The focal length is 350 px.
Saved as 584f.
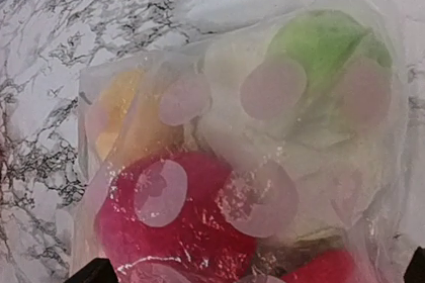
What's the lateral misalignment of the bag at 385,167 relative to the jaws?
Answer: Roughly 7.1 centimetres to the right.
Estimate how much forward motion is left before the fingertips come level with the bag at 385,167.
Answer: The bag at 385,167: 8.8 centimetres.
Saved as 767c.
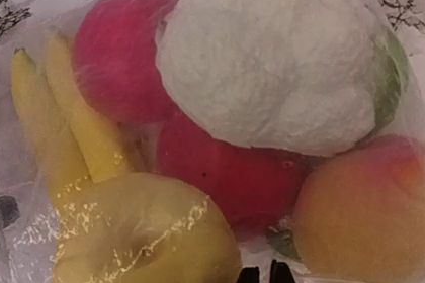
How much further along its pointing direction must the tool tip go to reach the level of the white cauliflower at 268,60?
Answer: Approximately 5.7 centimetres.
